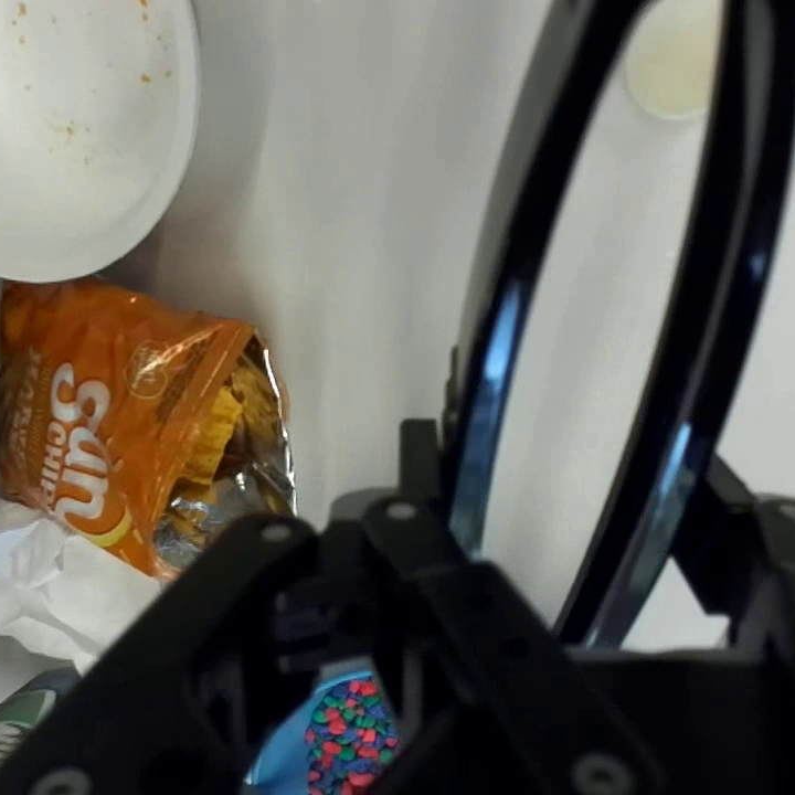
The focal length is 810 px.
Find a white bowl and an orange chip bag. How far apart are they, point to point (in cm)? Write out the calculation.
White bowl: pixel (11, 103), depth ≈ 33.3 cm
Orange chip bag: pixel (114, 362), depth ≈ 28.1 cm
Gap across the image ≈ 12.5 cm
Depth gap = 33.3 - 28.1 = 5.2 cm
Total distance = sqrt(gap across the image^2 + depth gap^2) = sqrt(12.5^2 + 5.2^2) = 13.5 cm
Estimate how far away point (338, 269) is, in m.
0.322
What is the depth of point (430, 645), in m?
0.095
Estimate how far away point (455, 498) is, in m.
0.144
